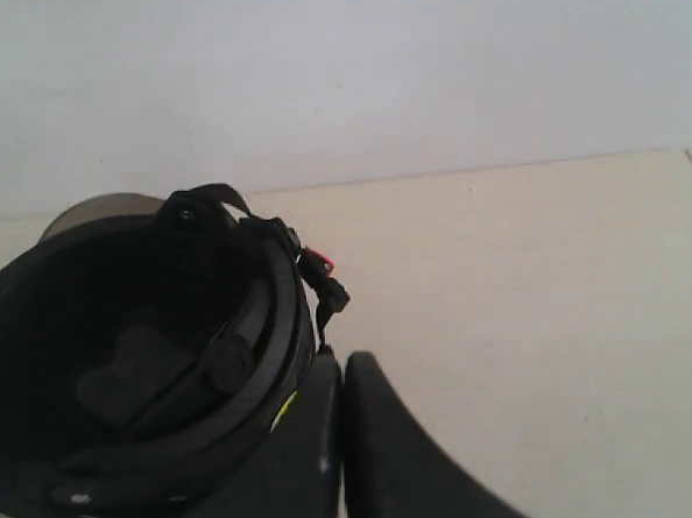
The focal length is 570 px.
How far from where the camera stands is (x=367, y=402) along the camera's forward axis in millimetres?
95

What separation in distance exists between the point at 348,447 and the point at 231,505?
3.2cm

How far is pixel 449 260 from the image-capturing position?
554 millimetres

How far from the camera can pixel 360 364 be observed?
4.35 inches

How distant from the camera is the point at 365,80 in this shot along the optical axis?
53.4 centimetres

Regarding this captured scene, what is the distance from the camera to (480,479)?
16.44 inches

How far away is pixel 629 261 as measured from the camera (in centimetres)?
53.1

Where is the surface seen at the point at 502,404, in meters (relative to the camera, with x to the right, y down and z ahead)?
(0.122, 0.113, 0.452)

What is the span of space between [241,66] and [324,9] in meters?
0.094

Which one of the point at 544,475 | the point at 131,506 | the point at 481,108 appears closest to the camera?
the point at 131,506

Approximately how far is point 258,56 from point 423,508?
1.642 ft

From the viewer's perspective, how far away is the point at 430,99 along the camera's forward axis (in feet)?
1.812

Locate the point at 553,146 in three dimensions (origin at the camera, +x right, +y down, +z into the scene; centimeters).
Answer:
(21.8, -11.9, 60.3)

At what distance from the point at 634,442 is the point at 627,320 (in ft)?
0.355

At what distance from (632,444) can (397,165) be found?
1.114 ft

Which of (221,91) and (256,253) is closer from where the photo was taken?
(256,253)

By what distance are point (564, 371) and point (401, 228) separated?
0.208 meters

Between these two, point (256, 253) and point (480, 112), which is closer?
point (256, 253)

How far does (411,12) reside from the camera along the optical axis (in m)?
0.483

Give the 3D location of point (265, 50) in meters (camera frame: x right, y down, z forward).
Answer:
(-0.072, -0.186, 0.507)

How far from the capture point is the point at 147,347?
1.552 ft

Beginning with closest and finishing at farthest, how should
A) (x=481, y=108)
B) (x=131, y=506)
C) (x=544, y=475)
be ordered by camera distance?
(x=131, y=506)
(x=544, y=475)
(x=481, y=108)
